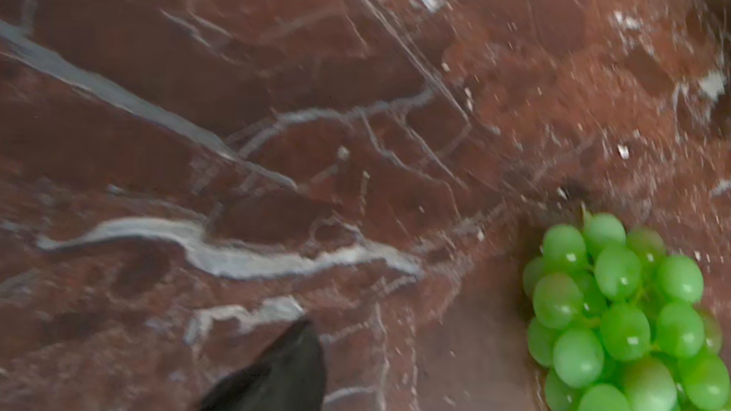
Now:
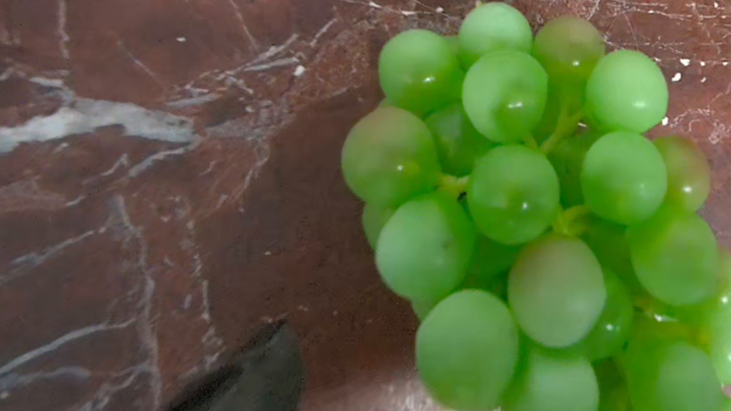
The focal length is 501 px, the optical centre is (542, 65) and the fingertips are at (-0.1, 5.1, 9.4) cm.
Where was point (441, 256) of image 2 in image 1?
[588, 363]
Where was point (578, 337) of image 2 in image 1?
out of view
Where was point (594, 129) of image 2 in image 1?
[661, 298]
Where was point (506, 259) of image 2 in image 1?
[618, 370]
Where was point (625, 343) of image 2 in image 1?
out of view
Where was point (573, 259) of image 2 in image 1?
[659, 375]
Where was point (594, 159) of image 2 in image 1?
[665, 316]
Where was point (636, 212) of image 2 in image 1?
[686, 351]
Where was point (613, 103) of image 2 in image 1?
[674, 285]
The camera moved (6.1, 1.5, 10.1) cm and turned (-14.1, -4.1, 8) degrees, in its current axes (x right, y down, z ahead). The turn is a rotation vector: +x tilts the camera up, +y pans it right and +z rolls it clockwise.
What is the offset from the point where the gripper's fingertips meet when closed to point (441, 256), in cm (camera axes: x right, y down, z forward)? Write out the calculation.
Match in image 1: (588, 363)
Lens distortion: small
Without the rotation = (588, 363) rotated by (14.1, 4.1, -8) degrees = (647, 207)
Disparity in x = 647 - 441 = 206 px
Pixels from centre = 647 - 542 = 105 px
Depth = (focal length × move right - pixels from centre × move ahead) / disparity = (501 × 6.1 - 105 × 10.1) / 206 = (3056.1 - 1060.5) / 206 = 1995.6 / 206 = 9.7 cm
Right of the camera ≈ -2.0 cm
Down from the camera ≈ 3.5 cm
Offset = (right, down, depth) - fingertips = (-2.0, 3.5, 9.7) - (-0.1, 5.1, 9.4) = (-1.9, -1.6, 0.3) cm
Would the fingertips close on that exact spot? maybe
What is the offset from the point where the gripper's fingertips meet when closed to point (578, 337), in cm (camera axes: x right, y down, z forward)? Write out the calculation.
Match in image 1: out of view, so can't triangulate
Depth ≈ 9.1 cm
Right of the camera ≈ 0.6 cm
Down from the camera ≈ 4.6 cm
Offset = (right, down, depth) - fingertips = (0.6, 4.6, 9.1) - (-0.1, 5.1, 9.4) = (0.7, -0.5, -0.3) cm
Would the fingertips close on that exact spot? yes
